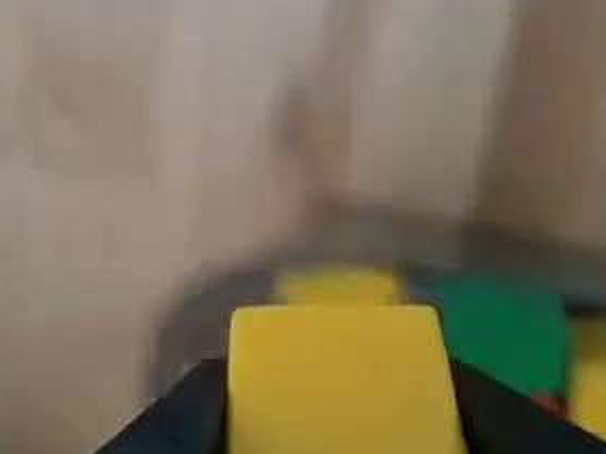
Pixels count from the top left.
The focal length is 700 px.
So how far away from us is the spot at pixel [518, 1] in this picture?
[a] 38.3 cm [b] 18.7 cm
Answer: b
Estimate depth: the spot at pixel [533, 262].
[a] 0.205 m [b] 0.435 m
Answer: a
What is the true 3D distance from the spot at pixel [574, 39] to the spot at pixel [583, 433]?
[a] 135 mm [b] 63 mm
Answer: a
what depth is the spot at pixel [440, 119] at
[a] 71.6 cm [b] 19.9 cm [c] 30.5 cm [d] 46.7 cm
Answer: b
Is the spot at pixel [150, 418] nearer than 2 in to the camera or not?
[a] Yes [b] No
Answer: b
